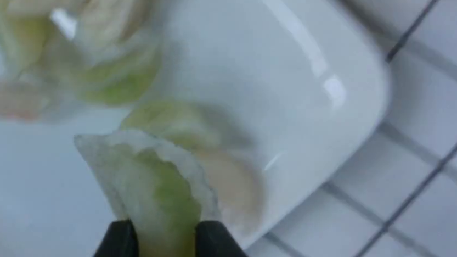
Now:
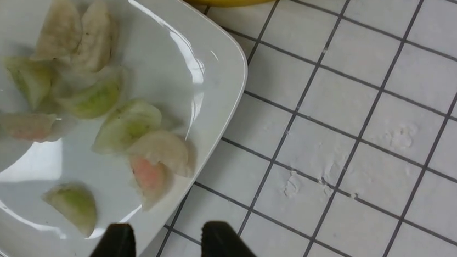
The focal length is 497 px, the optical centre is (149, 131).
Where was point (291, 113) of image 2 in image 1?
[433, 166]
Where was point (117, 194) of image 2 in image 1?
hidden
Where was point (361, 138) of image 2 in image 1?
out of view
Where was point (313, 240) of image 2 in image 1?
out of view
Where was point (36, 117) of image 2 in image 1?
[22, 87]
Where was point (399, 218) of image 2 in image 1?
out of view
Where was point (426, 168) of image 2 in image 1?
out of view
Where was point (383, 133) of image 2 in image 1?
out of view
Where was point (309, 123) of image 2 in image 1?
out of view
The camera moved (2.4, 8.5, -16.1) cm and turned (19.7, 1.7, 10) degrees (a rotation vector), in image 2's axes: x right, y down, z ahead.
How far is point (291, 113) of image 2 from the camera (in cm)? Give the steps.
Same point in image 1: (433, 166)
Lens distortion: small
Without the rotation = (433, 166) rotated by (-19.7, -1.7, -10) degrees = (450, 292)
Disparity in y = 292 − 113 = 179 px
Pixels from centre = 292 − 131 = 161 px
Depth = (focal length × move down − pixels from centre × move ahead) / disparity = (497 × 8.5 − 161 × (-16.1)) / 179 = (4224.5 − (-2592.1)) / 179 = 6816.6 / 179 = 38.1 cm
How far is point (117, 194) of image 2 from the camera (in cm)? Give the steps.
Same point in image 1: hidden, so can't triangulate
Depth by eye ≈ 39.0 cm
